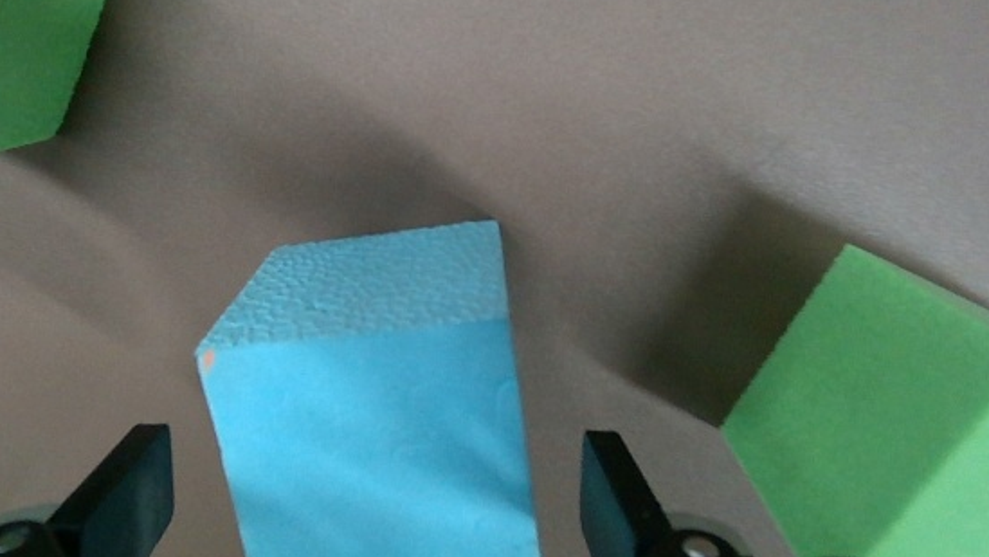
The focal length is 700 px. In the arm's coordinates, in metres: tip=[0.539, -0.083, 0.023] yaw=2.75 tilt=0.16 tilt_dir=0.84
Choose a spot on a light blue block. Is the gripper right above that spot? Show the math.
Light blue block: at (373, 428)
Spot straight below the gripper: (377, 464)
Error right in the picture ~ 0.003 m
Error up in the picture ~ 0.028 m
Picture right, in the arm's axes = (cos(yaw), sin(yaw)) = (cos(2.75), sin(2.75)) = (-0.924, 0.382)
Picture up, in the arm's axes = (-sin(yaw), cos(yaw)) = (-0.382, -0.924)
Move = error right * picture right + error up * picture up = 0.003 * (-0.924, 0.382) + 0.028 * (-0.382, -0.924) = (-0.013, -0.025) m
Goal = tip + move = (0.539, -0.083) + (-0.013, -0.025) = (0.526, -0.108) m
Distance to move = sqrt((-0.013)**2 + (-0.025)**2) = 0.028 m
Lined up (within 0.02 m)? 0.028 >= 0.02, so no
